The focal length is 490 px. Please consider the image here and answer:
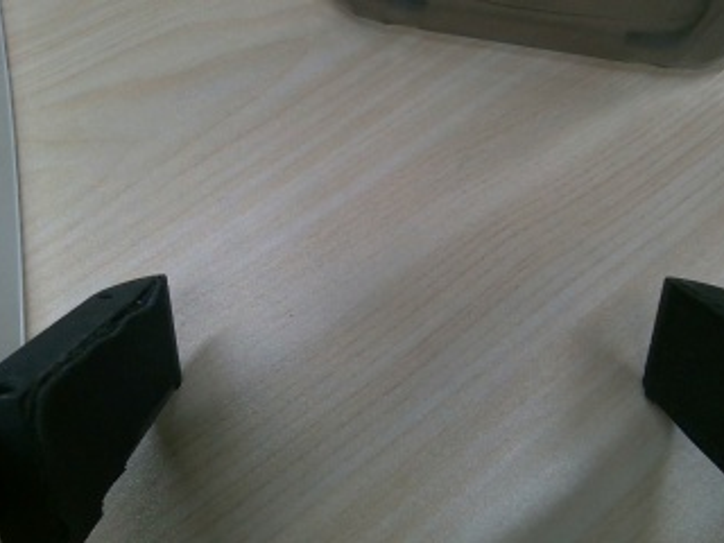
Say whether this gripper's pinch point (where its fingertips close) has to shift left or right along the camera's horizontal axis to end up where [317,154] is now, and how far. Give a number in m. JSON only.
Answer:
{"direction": "left", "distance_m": 0.022}

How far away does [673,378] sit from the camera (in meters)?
0.080

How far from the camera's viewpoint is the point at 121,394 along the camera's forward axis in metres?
0.069

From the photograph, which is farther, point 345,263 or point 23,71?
point 23,71

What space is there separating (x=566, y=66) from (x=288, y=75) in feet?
0.253

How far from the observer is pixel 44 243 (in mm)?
112

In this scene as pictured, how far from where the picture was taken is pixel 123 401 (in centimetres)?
6.9

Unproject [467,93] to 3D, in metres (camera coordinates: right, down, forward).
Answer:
(0.028, -0.048, 0.131)

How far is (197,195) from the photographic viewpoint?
118 mm

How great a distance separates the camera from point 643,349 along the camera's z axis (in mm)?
99

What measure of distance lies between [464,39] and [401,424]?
109 millimetres

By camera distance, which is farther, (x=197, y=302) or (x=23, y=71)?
(x=23, y=71)

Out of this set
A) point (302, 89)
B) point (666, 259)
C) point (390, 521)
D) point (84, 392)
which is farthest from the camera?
point (302, 89)

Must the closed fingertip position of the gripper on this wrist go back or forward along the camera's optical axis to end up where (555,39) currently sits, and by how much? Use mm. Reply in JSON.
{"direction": "forward", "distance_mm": 25}

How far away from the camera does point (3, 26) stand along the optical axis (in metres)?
0.145

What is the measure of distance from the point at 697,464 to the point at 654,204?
0.058 m

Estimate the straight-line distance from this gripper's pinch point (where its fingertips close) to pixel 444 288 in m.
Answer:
0.010

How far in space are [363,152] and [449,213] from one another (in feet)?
0.089

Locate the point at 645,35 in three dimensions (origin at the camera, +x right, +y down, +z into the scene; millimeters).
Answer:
(79, -66, 135)

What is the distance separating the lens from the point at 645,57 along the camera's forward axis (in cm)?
13.4

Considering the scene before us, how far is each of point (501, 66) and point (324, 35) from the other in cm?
5.1

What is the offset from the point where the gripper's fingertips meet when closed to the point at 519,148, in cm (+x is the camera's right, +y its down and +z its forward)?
(2.8, -3.7, 1.0)

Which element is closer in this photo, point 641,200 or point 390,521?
point 390,521

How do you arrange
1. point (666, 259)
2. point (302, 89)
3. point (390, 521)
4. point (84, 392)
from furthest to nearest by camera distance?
point (302, 89) > point (666, 259) > point (390, 521) > point (84, 392)

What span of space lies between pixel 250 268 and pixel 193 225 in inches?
0.72

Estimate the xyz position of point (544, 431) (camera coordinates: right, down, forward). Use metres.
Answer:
(0.035, 0.030, 0.093)

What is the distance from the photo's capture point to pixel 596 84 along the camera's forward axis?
0.132m
